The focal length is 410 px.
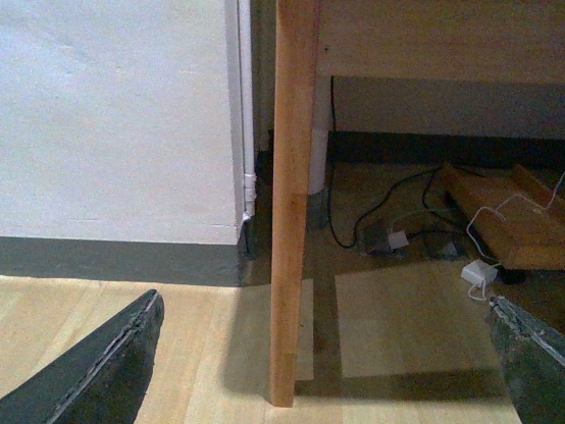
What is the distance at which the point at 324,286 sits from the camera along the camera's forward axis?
3.089ft

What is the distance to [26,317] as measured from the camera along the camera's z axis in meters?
0.83

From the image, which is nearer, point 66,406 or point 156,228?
point 66,406

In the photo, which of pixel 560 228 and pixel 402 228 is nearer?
pixel 560 228

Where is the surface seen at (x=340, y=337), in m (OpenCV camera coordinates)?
(0.114, 0.250, 0.799)

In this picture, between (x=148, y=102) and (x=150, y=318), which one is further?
(x=148, y=102)

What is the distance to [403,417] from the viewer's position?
64.0 cm

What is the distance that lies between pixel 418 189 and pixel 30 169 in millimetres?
1121

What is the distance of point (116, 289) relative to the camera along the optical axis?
0.90 m

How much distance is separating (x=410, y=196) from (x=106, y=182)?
94.5 cm

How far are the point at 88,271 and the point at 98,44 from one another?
0.48 metres

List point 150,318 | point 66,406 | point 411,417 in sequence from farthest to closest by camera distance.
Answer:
point 411,417
point 150,318
point 66,406

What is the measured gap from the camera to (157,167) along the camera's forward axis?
75.6 centimetres

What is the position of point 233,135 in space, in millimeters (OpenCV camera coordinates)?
(-89, -138, 738)

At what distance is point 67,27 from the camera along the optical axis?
0.64 m

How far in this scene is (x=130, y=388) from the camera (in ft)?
0.28

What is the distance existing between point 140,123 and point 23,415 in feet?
2.33

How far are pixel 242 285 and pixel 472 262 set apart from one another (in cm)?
59.4

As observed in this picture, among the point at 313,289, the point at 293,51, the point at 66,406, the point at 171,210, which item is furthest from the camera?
the point at 313,289

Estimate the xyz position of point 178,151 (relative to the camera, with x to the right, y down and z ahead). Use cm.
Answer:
(-18.7, -10.9, 74.2)

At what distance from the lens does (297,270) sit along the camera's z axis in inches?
19.47

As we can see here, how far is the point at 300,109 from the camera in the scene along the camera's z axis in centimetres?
39.8

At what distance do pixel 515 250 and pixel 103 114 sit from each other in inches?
36.26
